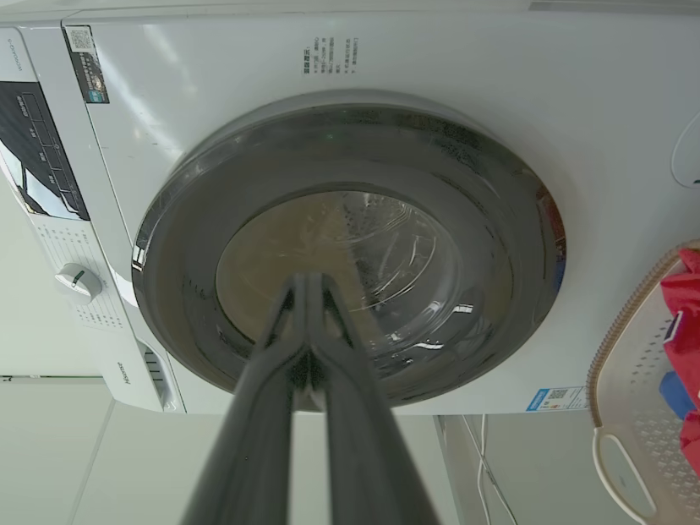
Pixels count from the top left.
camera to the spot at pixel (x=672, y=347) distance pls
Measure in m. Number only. 0.434
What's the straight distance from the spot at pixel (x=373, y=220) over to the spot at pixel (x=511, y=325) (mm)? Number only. 216
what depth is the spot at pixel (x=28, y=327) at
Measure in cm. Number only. 119.1
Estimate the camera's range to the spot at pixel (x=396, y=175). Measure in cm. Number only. 38.7
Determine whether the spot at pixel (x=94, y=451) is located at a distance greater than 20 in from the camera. Yep.
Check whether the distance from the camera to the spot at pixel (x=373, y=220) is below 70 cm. Yep.
